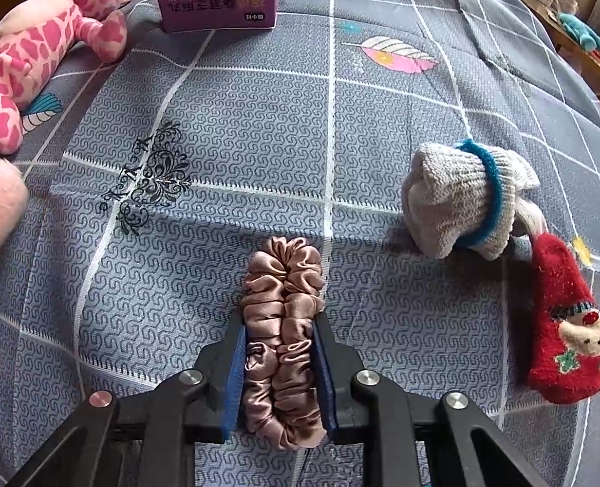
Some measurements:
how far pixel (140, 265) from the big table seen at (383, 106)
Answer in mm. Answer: 175 millimetres.
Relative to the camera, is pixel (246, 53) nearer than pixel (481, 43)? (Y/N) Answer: Y.
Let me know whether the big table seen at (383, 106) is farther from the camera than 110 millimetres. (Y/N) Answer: Y.
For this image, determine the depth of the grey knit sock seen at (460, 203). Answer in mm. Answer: 111 millimetres.
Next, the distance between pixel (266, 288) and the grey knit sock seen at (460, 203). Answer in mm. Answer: 87 millimetres.
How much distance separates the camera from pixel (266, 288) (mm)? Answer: 114 millimetres.
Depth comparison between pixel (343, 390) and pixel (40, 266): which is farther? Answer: Pixel (40, 266).
